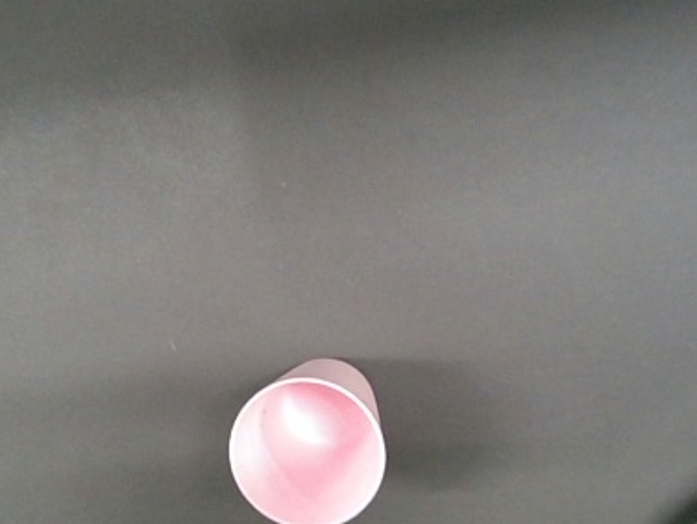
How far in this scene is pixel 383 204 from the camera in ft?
1.31

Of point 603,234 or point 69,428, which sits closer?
point 603,234

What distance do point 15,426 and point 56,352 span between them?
57 millimetres

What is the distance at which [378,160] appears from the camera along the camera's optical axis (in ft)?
1.31

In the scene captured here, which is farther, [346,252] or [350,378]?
[346,252]

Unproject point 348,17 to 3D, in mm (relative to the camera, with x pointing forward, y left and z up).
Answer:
(395, 1, 129)

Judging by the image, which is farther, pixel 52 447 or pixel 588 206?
pixel 52 447

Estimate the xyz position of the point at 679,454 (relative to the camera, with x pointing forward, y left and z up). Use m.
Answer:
(0.397, -0.183, -0.107)

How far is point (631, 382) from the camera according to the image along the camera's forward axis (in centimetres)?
39.6

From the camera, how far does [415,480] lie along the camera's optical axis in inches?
16.22

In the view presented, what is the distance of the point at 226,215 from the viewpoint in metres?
0.41

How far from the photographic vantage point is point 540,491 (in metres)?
0.41

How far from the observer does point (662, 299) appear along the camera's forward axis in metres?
0.39

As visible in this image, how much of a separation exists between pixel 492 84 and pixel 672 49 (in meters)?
0.09

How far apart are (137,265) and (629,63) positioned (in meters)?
0.29

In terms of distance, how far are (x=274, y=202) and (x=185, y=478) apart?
6.93 inches

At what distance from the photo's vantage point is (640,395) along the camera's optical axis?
397mm

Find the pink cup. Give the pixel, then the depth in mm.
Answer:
(309, 449), 374 mm
